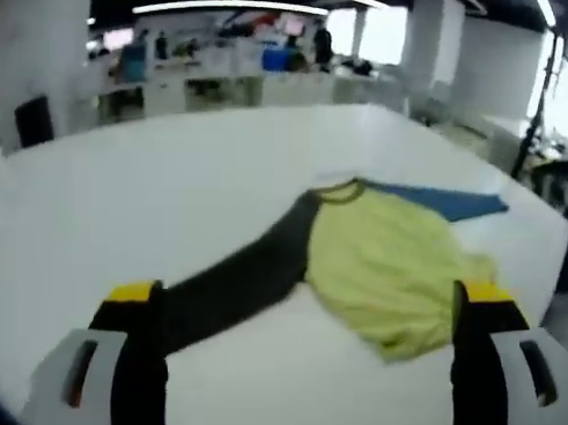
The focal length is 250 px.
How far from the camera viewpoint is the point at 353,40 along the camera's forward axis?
471.0cm

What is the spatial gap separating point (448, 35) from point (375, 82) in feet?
8.037

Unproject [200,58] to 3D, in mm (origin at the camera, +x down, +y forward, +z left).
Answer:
(-1362, 1823, 797)

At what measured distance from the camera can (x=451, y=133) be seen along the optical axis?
351.1 cm

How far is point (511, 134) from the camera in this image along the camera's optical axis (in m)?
1.407

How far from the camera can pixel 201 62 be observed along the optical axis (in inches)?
73.01

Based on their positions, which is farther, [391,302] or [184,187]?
[184,187]

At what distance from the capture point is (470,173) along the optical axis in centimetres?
62.9

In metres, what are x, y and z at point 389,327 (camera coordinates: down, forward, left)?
(0.154, 0.273, -0.131)

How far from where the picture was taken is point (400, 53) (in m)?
3.905

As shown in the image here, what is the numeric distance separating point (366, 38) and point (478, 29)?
275.6 cm

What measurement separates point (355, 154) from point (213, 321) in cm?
58.8

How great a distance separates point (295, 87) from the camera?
2.248 meters

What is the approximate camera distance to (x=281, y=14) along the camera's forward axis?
4.558m

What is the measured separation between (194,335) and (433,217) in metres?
0.472

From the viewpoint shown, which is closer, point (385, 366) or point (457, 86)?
point (385, 366)

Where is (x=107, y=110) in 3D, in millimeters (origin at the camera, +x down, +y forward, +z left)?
(-1327, 2611, 2580)

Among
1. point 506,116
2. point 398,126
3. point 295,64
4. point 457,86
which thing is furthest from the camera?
point 457,86

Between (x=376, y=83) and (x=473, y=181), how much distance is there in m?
2.251

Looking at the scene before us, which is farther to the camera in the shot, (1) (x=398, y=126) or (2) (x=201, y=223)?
(1) (x=398, y=126)

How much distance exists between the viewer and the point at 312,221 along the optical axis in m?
0.436

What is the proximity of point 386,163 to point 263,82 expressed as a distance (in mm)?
1925

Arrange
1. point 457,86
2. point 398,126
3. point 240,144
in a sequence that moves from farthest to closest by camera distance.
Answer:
point 457,86
point 398,126
point 240,144
